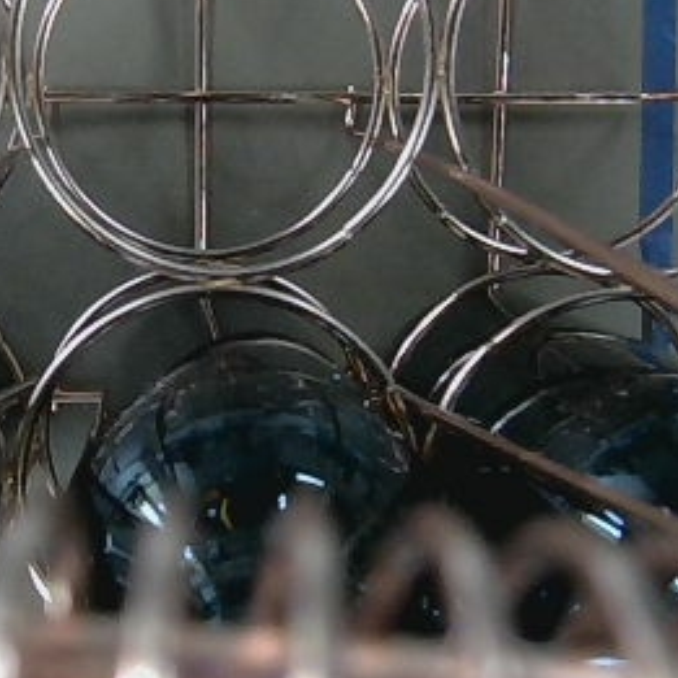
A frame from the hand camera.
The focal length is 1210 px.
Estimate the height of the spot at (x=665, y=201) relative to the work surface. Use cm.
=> 0.0 cm
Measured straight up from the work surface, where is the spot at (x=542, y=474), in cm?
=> 15.5 cm
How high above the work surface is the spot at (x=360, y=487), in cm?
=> 15.9 cm
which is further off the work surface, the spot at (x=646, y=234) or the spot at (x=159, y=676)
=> The spot at (x=159, y=676)
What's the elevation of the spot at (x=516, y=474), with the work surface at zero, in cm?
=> 14.7 cm
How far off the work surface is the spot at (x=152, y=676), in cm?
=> 24.9 cm
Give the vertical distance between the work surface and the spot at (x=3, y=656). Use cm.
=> 24.9 cm
